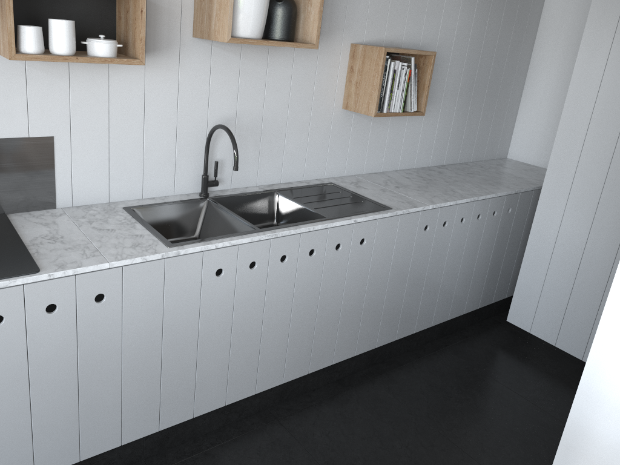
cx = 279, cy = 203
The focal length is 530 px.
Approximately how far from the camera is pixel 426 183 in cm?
311

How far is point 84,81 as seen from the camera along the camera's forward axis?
208 centimetres

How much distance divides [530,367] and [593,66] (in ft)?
5.41

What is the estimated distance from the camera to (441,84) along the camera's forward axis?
335 cm

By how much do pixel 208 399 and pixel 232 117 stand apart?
1263 mm

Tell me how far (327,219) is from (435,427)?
3.59 ft

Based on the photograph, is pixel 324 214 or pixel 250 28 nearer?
pixel 250 28

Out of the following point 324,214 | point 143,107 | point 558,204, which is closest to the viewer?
point 143,107

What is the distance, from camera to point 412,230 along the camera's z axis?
269 cm

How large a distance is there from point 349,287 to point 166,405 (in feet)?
3.19

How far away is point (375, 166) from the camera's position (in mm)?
3226

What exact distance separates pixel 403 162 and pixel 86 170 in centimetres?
197

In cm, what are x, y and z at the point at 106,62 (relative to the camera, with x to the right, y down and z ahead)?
(-61, -50, 187)

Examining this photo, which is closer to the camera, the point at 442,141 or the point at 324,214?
the point at 324,214

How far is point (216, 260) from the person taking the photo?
2016 mm

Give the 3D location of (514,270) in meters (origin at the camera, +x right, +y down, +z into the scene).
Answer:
(1.54, 0.44, 3.49)

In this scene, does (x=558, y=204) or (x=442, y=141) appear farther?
(x=442, y=141)

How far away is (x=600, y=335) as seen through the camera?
167 centimetres

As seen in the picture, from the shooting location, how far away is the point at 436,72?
10.8ft

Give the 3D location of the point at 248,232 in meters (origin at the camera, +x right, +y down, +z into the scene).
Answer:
(-0.12, 0.11, 2.11)

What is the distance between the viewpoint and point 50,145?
2079 mm

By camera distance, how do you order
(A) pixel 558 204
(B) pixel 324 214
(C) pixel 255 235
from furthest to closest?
(A) pixel 558 204 → (B) pixel 324 214 → (C) pixel 255 235

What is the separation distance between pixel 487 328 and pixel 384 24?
1967mm
